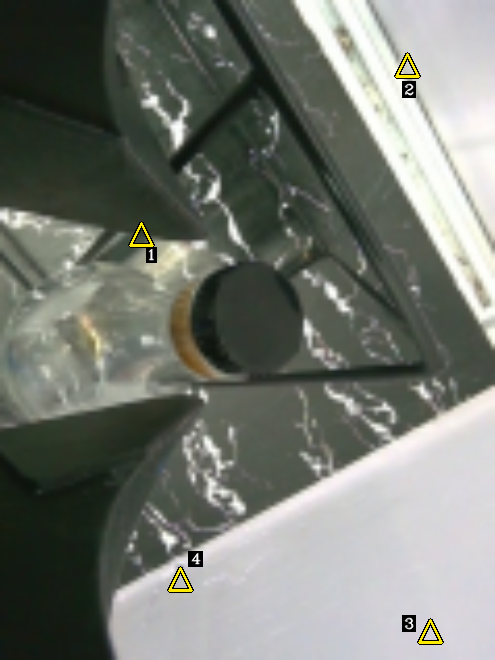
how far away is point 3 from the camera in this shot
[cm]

24.2 cm

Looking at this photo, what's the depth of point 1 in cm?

13.6 cm

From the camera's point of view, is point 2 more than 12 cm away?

Yes

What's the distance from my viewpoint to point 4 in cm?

40.0 cm

